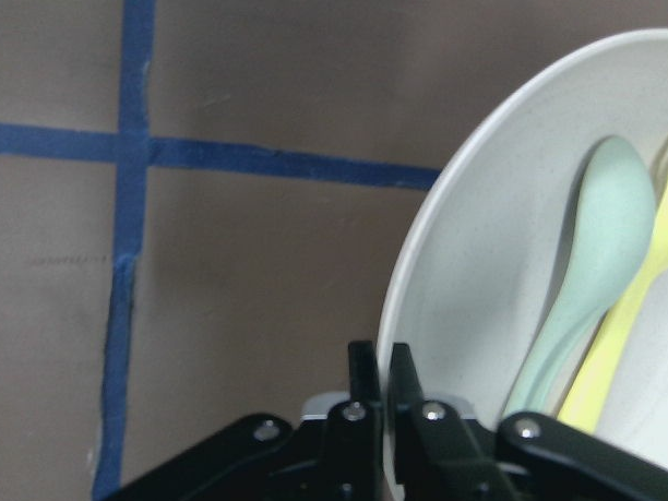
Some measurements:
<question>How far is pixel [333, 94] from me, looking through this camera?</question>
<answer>Around 19.4 cm</answer>
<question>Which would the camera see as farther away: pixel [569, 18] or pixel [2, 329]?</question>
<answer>Pixel [569, 18]</answer>
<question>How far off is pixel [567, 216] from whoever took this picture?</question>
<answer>Around 18.0 cm</answer>
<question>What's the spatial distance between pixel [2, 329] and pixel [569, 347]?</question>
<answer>Around 20.0 cm</answer>
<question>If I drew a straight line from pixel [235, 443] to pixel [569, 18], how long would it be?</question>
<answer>Around 22.3 cm</answer>
